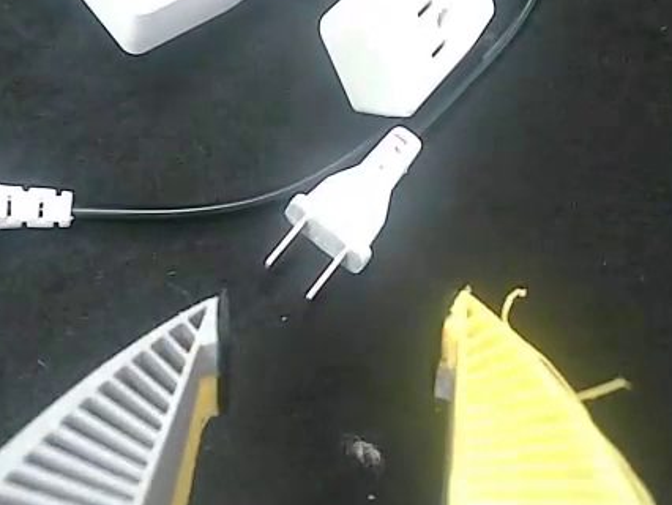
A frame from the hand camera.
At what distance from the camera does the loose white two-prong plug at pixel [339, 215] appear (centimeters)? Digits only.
17.6
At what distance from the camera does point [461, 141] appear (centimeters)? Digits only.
20.4
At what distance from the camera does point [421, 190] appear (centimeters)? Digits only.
19.7
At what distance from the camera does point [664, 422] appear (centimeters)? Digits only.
19.4
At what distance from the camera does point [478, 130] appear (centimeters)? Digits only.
20.6
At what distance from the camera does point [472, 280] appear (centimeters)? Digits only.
19.2
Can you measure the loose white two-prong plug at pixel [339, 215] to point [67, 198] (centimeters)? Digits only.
6.7
